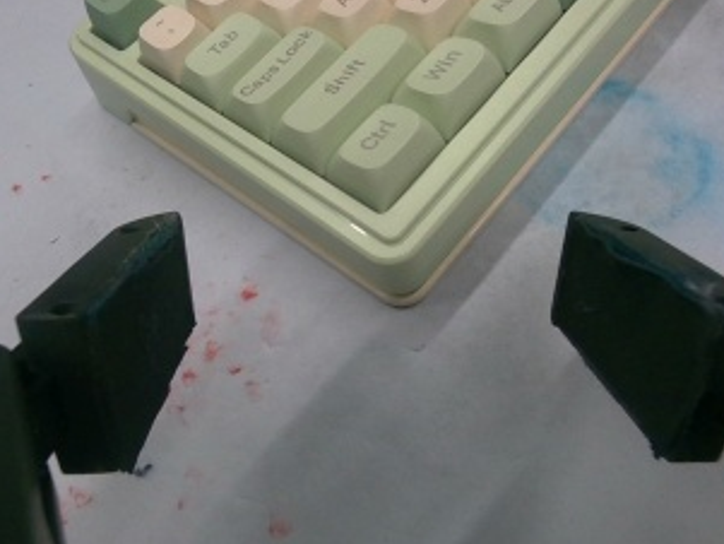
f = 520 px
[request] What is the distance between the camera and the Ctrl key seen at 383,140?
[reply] Approx. 11.4 cm
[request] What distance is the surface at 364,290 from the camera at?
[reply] Approx. 13.1 cm
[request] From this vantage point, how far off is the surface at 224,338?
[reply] Approx. 13.4 cm
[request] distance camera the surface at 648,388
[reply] Approx. 8.2 cm
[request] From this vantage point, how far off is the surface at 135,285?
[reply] Approx. 8.2 cm
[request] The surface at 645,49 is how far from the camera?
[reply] Approx. 14.4 cm
